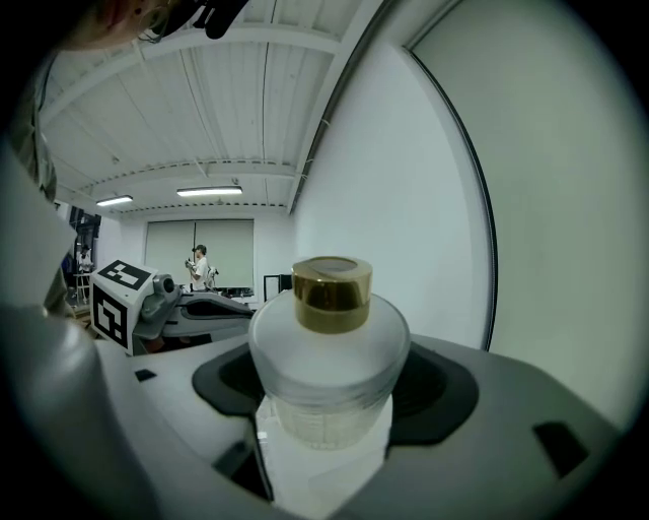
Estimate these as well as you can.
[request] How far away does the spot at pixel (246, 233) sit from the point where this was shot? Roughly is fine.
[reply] Somewhere near 3.9 metres.
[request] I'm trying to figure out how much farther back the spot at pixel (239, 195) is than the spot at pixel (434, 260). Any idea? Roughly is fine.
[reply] by 2.7 metres
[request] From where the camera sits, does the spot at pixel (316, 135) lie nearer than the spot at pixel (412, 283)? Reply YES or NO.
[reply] NO.
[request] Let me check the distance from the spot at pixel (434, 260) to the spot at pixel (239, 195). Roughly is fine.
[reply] 3.9 metres
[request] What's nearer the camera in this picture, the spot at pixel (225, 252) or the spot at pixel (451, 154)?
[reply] Going with the spot at pixel (451, 154).
